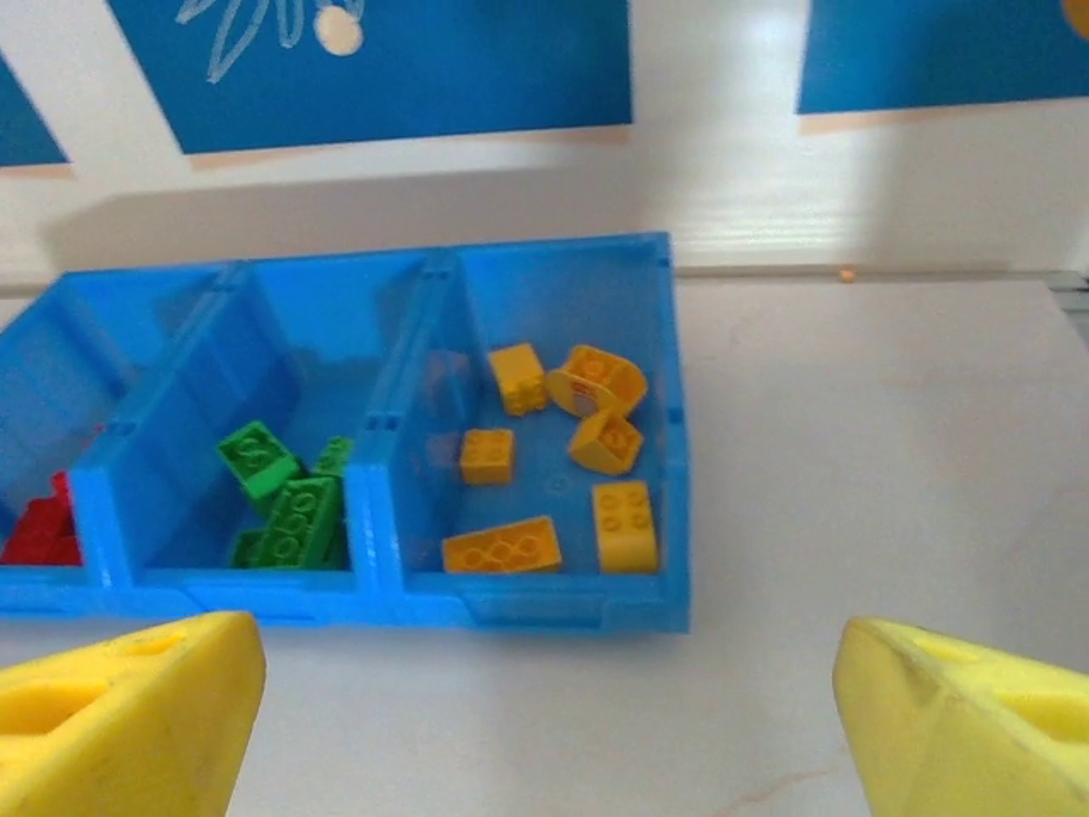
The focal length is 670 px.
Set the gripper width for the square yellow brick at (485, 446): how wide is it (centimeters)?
3.4 centimeters
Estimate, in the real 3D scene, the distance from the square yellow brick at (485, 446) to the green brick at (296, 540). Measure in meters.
0.131 meters
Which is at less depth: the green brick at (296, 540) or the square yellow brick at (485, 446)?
the green brick
